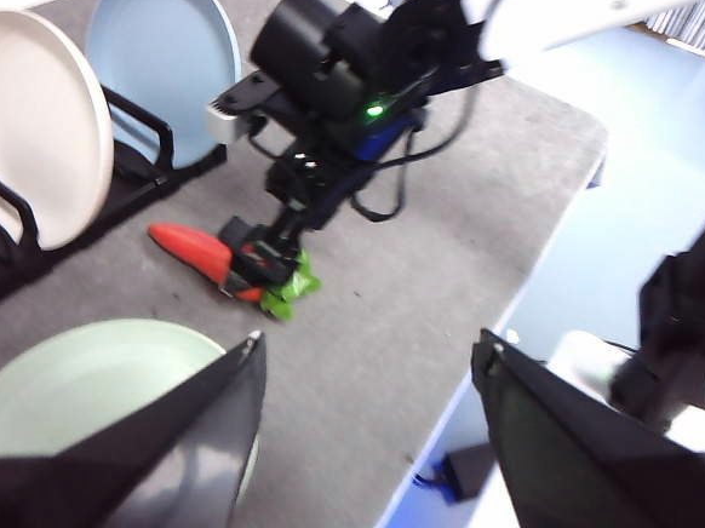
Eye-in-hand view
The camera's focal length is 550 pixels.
[request] I need to line up with the green plate at pixel (84,395). How far sideways? Use cm. A rough figure will do.
[reply] left 22 centimetres
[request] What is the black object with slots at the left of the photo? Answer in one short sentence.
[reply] It is a rack holding plates upright.
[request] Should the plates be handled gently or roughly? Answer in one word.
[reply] Gently
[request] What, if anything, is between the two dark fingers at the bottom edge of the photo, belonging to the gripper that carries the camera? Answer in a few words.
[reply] Nothing, the fingers are open
